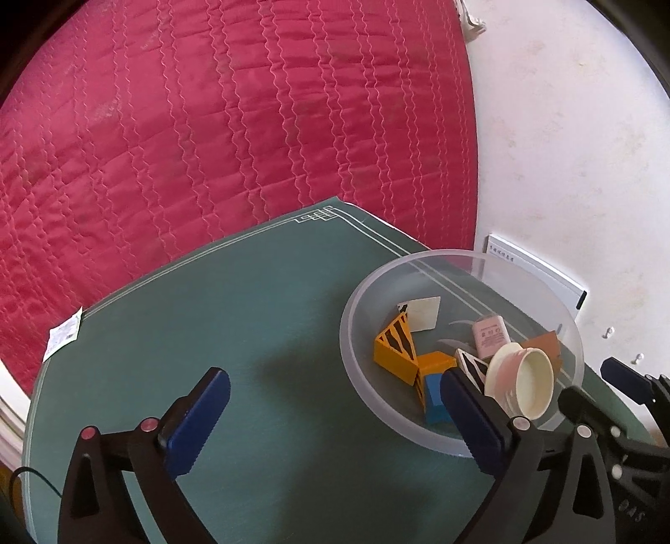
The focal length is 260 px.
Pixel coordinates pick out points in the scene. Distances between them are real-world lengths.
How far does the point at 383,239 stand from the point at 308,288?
145mm

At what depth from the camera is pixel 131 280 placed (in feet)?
1.382

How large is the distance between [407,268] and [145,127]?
1.660 feet

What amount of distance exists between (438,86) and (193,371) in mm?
794

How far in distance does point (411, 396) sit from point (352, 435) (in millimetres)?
56

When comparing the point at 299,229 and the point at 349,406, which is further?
the point at 299,229

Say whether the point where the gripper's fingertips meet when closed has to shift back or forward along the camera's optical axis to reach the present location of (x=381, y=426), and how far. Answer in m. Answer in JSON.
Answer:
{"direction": "forward", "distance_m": 0.043}

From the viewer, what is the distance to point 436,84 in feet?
1.542

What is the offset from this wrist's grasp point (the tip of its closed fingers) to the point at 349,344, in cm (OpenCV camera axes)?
(1.0, 0.5, 6.6)

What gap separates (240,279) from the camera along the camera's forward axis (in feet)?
1.166

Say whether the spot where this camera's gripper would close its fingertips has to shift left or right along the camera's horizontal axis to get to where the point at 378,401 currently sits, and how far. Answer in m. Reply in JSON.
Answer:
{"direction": "right", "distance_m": 0.028}

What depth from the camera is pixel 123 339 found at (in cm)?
28.8

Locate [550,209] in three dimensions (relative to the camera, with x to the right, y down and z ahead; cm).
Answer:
(61.7, -24.1, 52.1)

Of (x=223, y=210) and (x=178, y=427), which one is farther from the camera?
(x=223, y=210)

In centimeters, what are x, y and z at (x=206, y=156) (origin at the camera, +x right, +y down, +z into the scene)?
(-24.2, -25.7, 38.8)

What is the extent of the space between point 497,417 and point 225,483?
0.190 metres

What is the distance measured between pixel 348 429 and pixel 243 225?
1.454ft

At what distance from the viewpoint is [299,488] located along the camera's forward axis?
14.2 centimetres

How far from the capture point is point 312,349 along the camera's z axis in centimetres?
24.3

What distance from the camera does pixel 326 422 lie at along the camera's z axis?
7.16 inches

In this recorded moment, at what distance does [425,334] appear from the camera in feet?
0.769

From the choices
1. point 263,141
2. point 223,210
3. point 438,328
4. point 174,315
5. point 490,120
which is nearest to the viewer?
point 438,328

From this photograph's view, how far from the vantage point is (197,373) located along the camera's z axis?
233mm

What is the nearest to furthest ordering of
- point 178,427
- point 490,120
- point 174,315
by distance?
point 178,427 < point 174,315 < point 490,120

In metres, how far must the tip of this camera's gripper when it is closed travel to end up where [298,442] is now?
0.092

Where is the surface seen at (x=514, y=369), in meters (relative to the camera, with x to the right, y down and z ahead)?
(0.116, 0.050, 0.133)
